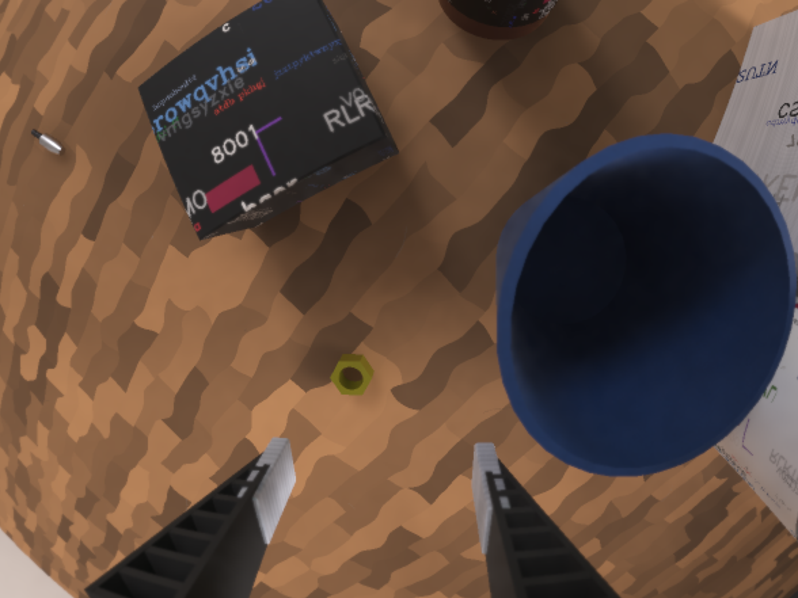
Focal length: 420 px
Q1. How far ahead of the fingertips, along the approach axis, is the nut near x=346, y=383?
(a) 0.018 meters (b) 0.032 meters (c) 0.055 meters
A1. c

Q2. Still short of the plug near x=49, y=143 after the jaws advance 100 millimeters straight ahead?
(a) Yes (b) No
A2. b

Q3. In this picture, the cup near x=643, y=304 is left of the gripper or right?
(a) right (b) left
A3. a

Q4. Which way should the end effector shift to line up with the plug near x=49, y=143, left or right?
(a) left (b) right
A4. a

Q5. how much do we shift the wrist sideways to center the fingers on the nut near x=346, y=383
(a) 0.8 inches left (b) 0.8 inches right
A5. a

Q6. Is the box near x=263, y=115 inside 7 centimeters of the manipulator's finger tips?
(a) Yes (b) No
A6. b

